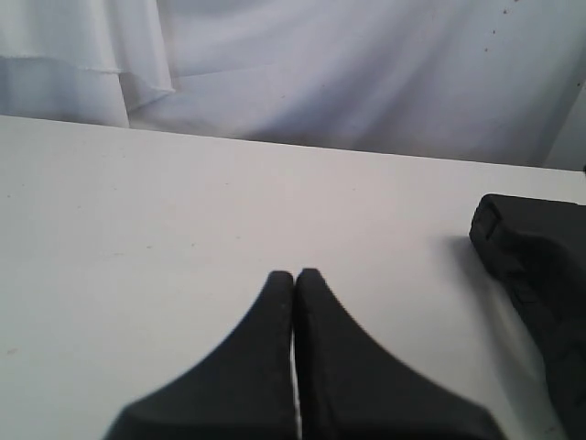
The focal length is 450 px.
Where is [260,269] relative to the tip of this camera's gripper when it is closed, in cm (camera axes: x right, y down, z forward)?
(-3.2, 3.5, 31.7)

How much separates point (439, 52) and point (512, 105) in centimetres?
17.8

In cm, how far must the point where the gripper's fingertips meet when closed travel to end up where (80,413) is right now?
25.1

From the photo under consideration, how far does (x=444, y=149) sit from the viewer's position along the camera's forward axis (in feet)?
2.922

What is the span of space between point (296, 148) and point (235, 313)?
1.174 feet

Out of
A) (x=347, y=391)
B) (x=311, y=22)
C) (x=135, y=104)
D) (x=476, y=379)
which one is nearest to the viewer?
(x=347, y=391)

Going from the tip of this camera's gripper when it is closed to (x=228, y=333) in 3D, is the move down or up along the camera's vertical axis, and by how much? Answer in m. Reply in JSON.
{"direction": "down", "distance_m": 0.076}

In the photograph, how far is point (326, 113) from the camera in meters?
0.843

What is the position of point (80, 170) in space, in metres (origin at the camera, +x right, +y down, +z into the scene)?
(-0.270, -0.037, 0.581)

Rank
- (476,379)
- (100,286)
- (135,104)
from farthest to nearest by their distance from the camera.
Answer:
(135,104) → (100,286) → (476,379)

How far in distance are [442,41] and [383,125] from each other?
0.572 feet

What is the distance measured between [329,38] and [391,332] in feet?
1.821

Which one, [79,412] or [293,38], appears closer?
[79,412]

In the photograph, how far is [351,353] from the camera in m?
0.076

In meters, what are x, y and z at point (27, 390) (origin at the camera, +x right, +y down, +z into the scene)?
(-0.179, 0.130, 0.309)

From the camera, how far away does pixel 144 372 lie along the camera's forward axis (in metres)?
0.328

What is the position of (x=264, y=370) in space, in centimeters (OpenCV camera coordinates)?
(-0.4, 2.6, 6.9)

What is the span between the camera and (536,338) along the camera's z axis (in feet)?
1.169

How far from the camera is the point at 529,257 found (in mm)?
418

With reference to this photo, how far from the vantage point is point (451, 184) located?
0.623 meters

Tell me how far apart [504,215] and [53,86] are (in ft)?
2.421

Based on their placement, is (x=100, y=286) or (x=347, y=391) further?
(x=100, y=286)

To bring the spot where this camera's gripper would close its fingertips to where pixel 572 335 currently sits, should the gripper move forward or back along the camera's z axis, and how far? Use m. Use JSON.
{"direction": "forward", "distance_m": 0.190}

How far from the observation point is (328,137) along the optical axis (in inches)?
34.24

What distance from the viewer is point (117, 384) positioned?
0.319 m

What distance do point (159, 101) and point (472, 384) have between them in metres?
0.708

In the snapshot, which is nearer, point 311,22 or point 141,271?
point 141,271
